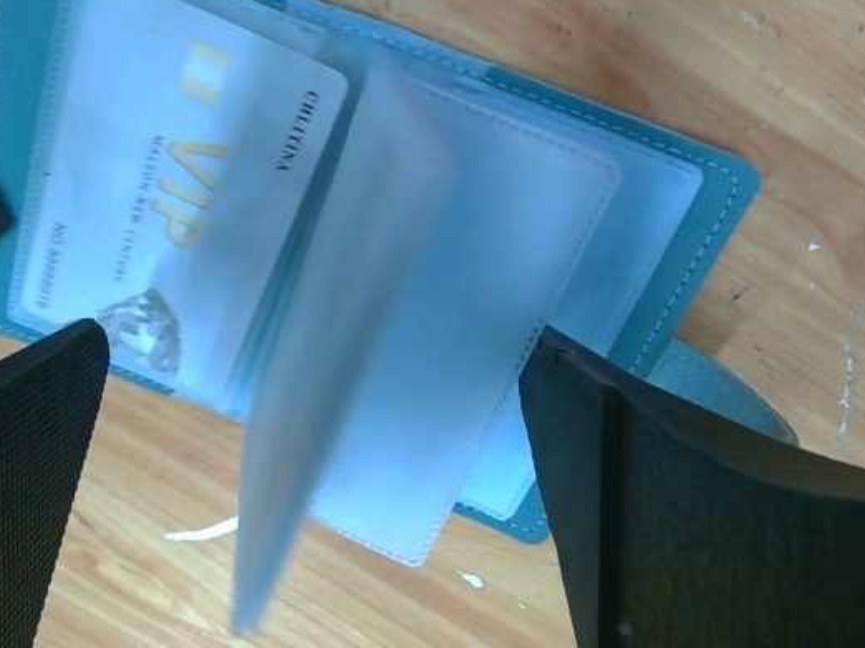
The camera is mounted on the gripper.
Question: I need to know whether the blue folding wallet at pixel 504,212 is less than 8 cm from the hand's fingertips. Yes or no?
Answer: yes

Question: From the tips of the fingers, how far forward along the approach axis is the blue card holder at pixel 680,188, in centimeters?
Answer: about 1.7 cm

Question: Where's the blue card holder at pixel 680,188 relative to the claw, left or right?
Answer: right

